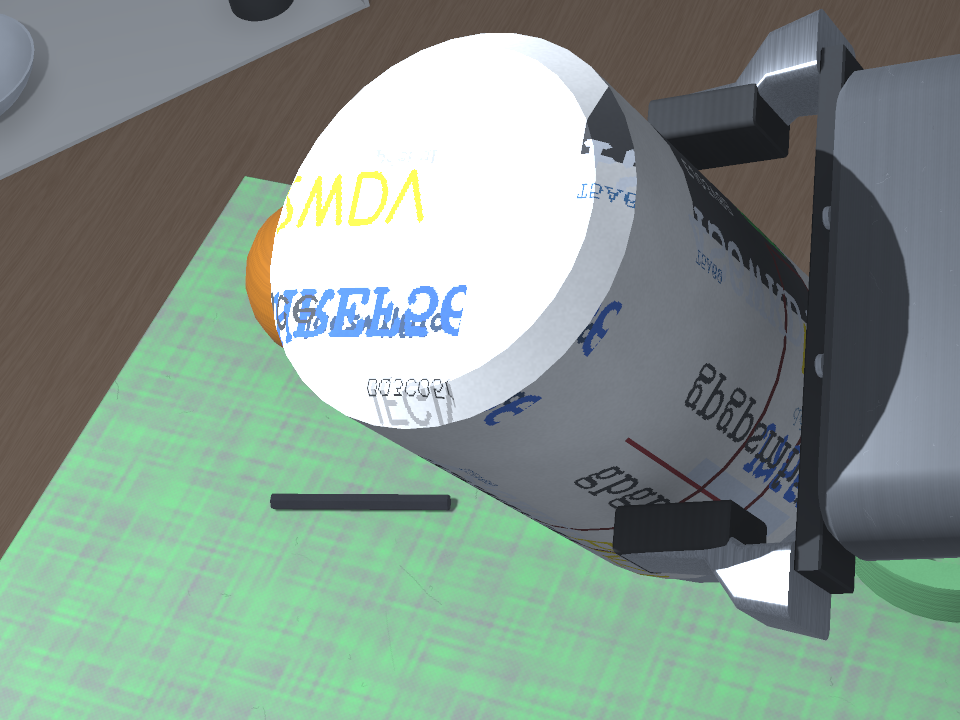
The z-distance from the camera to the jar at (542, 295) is 397 millimeters.
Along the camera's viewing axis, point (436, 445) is 419 millimeters out.
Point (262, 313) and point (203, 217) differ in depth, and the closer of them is point (262, 313).
